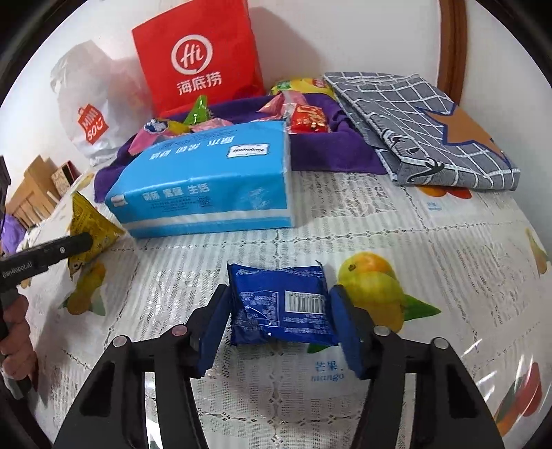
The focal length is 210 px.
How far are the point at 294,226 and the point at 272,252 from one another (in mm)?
27

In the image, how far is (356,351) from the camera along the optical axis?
6.7cm

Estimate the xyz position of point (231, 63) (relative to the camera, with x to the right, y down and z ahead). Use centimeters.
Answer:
(-8.7, -30.2, 27.6)

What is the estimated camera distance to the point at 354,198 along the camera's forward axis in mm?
177

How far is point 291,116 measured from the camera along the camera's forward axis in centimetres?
22.7

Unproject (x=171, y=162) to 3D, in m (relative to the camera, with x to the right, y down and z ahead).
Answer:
(-0.081, -0.054, 0.138)

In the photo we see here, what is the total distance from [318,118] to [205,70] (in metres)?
0.255

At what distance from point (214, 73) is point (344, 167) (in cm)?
30.4

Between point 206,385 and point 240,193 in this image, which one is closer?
point 206,385

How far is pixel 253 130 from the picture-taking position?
0.151 metres

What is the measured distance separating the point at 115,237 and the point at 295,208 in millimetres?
185

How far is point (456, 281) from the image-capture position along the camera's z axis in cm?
11.2

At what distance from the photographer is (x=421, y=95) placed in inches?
10.74

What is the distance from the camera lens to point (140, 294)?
134 millimetres

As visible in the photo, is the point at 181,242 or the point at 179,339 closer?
the point at 179,339

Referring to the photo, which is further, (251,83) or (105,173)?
(251,83)

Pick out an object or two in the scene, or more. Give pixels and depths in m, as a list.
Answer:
- grey checked cloth bag (414,117): 0.250 m
- blue snack packet (286,304): 0.105 m

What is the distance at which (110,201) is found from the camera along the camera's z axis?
133mm
